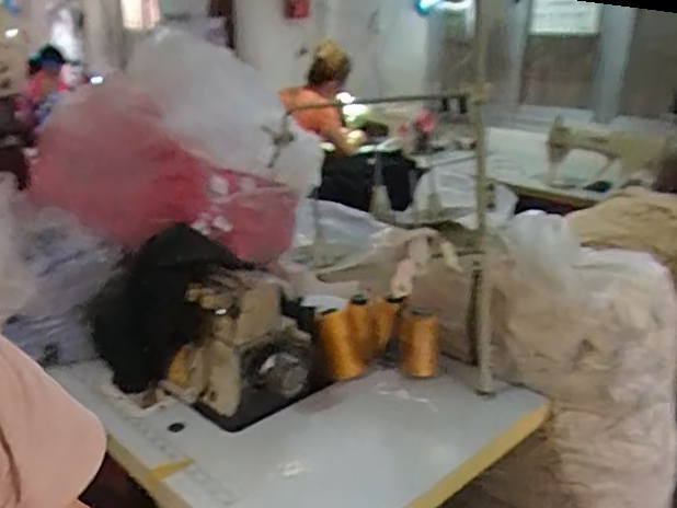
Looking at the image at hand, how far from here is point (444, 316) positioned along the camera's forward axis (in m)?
1.051

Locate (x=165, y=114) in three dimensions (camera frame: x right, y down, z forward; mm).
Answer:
(-339, -274, 1224)

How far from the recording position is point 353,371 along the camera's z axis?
1.049 m

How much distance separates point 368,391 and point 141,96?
2.616 ft

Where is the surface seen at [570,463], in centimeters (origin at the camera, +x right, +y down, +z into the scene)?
(36.7, 33.3, 98.9)

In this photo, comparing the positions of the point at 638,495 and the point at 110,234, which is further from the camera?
the point at 110,234

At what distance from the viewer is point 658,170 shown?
8.339ft

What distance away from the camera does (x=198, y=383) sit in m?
0.964

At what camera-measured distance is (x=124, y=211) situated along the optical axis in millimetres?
1267

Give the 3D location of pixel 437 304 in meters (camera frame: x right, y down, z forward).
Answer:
(0.166, 0.085, 1.044)

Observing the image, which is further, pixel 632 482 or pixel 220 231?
pixel 220 231

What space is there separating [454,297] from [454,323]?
0.201 ft

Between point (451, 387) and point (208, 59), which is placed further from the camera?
point (208, 59)

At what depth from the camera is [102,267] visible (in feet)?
3.806

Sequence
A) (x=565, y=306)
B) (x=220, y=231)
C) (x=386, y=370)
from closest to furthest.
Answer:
(x=565, y=306), (x=386, y=370), (x=220, y=231)

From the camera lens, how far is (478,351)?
1050 millimetres

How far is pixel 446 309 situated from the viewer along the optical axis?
3.404ft

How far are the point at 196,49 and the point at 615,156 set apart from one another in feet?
6.207

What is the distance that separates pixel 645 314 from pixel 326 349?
0.505 meters

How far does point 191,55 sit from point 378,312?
2.131ft

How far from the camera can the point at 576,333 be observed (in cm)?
93.7

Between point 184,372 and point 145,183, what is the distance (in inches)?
17.12

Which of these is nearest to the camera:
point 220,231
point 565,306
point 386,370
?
point 565,306
